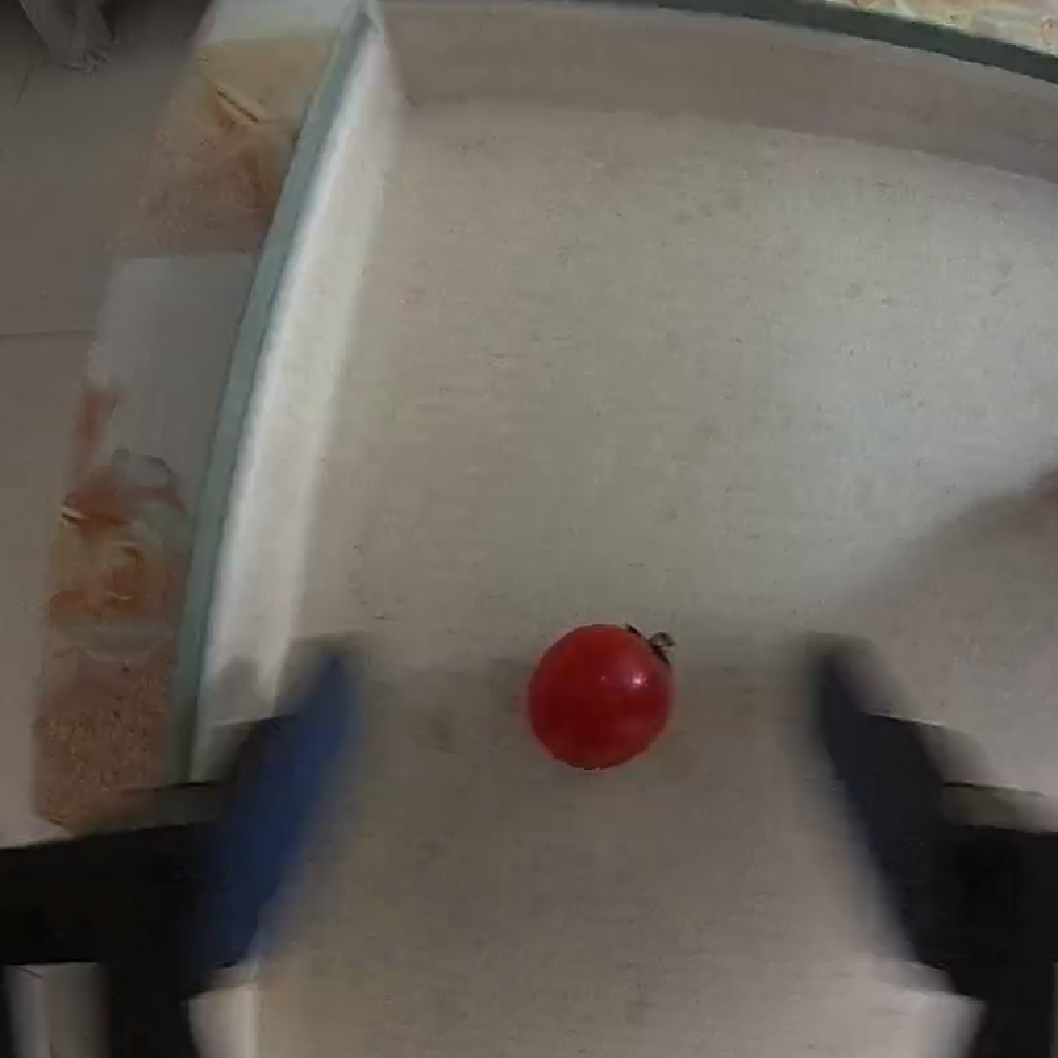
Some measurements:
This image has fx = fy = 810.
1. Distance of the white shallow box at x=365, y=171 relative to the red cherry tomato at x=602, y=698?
Roughly 10 cm
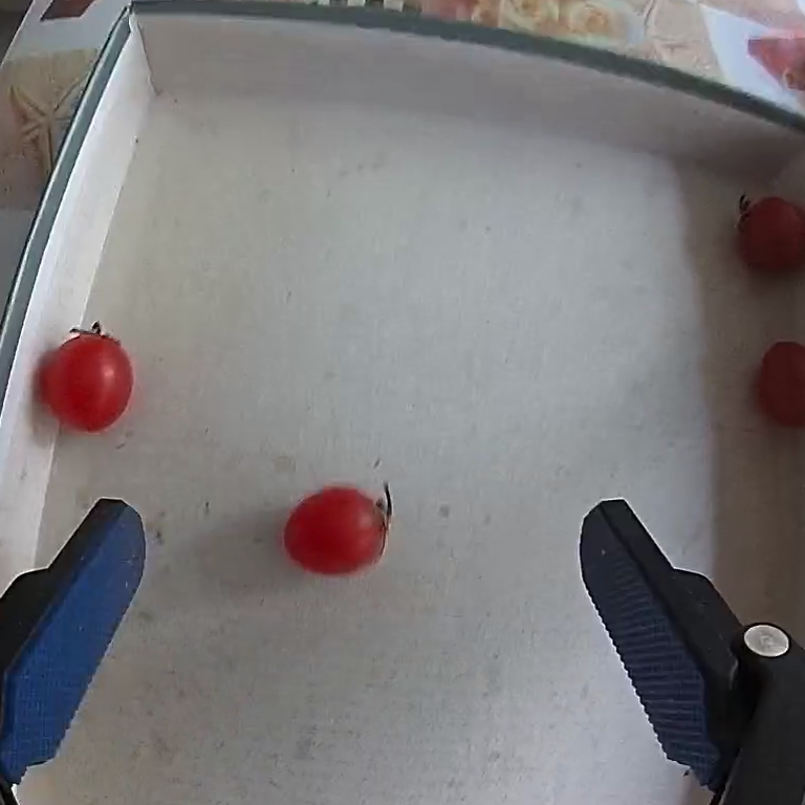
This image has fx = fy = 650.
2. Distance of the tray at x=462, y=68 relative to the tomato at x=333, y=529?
Roughly 12 cm
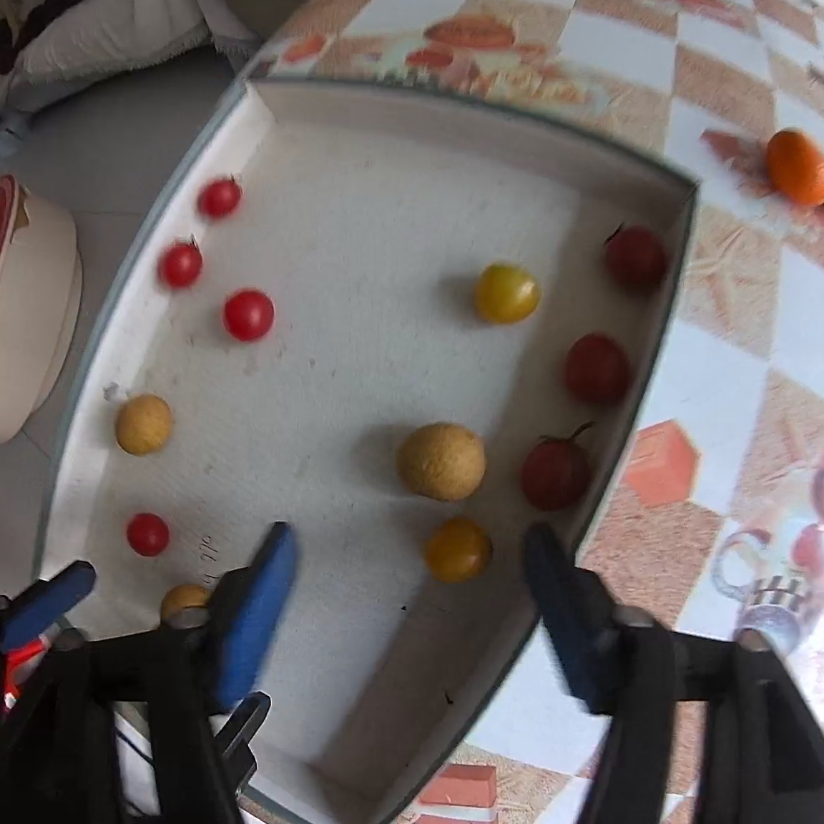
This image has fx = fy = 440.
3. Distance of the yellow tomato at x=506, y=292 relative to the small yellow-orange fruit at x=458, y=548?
Roughly 9 cm
